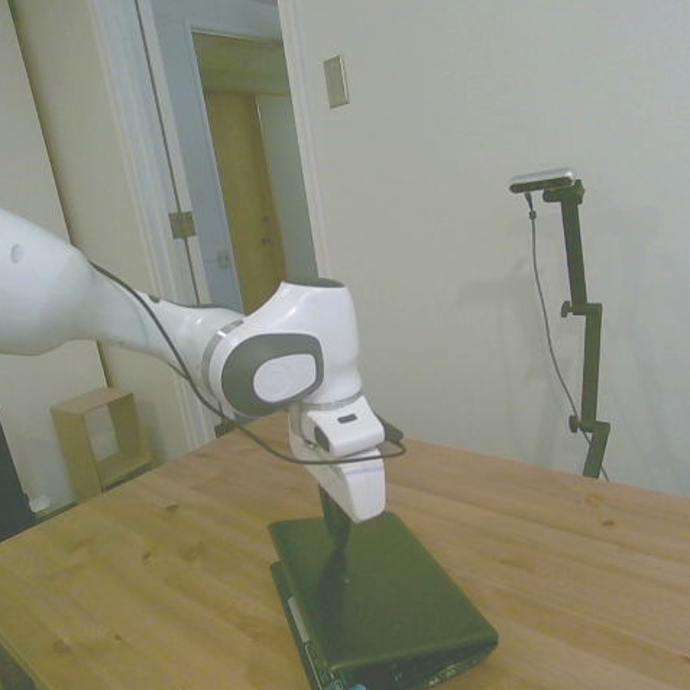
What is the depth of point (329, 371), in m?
0.619
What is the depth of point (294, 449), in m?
0.764
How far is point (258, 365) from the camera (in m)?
0.550
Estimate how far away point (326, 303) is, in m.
0.601
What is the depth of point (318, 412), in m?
0.633
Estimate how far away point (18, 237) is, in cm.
41.4
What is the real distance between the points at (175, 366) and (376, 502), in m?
0.267
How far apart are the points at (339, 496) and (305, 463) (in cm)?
9.6
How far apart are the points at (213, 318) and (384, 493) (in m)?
0.268
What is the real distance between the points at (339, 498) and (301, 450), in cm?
10.8
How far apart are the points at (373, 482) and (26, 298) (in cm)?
37.2
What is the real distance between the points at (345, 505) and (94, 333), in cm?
31.8
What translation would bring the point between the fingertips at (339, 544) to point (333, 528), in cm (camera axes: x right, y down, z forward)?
-0.6, -2.9, -2.6
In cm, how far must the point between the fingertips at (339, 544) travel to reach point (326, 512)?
5.0
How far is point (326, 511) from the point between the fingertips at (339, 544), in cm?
5.2
